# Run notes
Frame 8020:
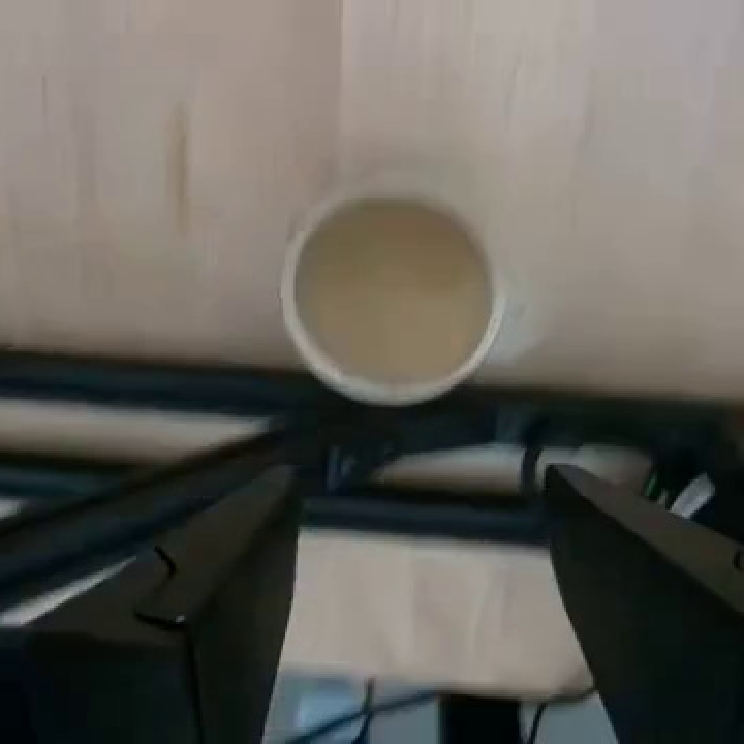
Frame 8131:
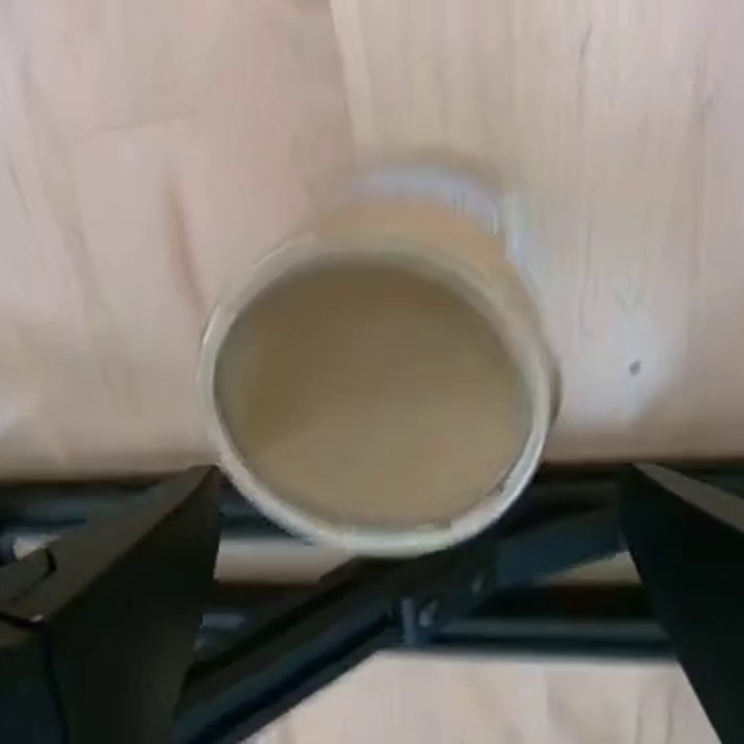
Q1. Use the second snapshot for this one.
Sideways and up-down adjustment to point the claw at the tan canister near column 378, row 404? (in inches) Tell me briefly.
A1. Slide 0.3 inches to the left and 0.5 inches up.

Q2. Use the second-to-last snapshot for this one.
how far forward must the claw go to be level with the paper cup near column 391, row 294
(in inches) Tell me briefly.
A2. 2.9 inches or so.

